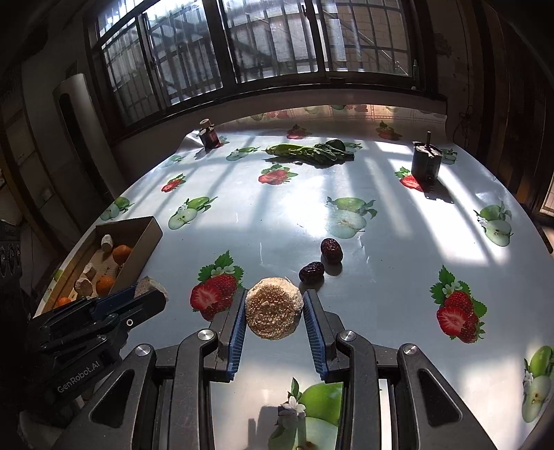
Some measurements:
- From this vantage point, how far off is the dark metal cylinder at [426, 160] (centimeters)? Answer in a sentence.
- Its depth is about 29 cm.
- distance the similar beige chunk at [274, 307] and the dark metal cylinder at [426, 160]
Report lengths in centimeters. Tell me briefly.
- Around 37 cm, point to point.
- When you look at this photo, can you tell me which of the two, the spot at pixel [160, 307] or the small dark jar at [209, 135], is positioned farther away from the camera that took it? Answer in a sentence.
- The more distant is the small dark jar at [209, 135].
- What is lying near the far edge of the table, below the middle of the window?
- A bunch of leafy greens
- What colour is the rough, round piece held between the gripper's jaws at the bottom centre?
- It is a pale beige colour.
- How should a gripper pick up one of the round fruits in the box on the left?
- Reach in from above and close gently around its sides so the fruit isn't squashed.
